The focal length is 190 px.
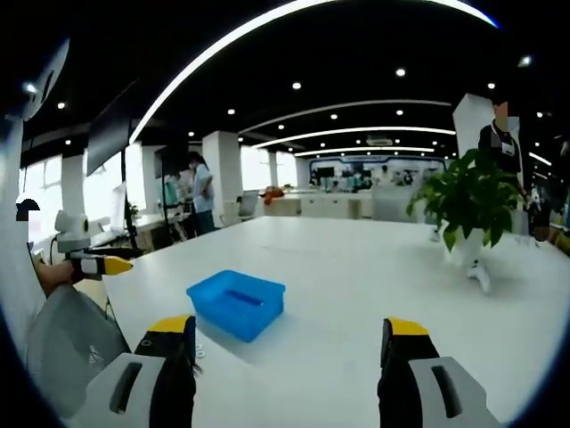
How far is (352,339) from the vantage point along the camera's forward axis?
245 millimetres

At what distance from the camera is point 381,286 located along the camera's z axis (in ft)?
1.244

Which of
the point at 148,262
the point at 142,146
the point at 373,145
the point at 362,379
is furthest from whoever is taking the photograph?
the point at 373,145

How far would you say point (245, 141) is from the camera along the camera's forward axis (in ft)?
16.534

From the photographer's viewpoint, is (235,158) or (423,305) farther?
(235,158)

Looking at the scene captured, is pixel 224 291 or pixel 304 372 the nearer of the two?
pixel 304 372

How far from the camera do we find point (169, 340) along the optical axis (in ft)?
0.219

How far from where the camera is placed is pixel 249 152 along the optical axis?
513.1 centimetres

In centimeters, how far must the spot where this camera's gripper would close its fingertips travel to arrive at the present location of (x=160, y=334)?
9.0

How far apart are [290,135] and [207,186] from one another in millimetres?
3761

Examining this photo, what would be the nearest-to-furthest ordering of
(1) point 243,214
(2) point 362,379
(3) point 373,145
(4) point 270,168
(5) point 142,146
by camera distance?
(2) point 362,379 < (1) point 243,214 < (5) point 142,146 < (3) point 373,145 < (4) point 270,168

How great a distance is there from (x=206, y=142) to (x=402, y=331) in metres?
4.814

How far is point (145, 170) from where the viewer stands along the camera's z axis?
10.956 ft

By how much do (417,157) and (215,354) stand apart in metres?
6.014

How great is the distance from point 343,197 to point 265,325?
2.614 meters

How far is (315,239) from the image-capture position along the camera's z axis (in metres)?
0.774

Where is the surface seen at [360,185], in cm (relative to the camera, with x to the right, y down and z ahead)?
(209.3, -122.6, 502.9)

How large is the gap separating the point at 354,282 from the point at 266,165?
5.619 meters

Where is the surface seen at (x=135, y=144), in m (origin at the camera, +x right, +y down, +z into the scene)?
(-3.498, -1.911, 2.963)

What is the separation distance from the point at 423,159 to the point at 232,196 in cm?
543.7

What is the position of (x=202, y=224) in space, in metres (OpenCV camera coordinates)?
(-1.050, -0.042, 2.165)

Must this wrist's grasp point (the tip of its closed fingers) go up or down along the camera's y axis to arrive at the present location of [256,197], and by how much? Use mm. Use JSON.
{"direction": "up", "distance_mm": 453}

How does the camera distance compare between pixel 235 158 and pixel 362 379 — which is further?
pixel 235 158

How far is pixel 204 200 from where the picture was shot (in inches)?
82.53

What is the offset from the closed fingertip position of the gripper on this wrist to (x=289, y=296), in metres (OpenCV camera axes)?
(-0.001, 0.086, 0.261)

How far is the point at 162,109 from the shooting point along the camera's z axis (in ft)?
7.849

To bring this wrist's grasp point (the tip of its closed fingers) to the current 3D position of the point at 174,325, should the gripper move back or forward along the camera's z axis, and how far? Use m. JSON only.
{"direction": "back", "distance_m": 0.044}
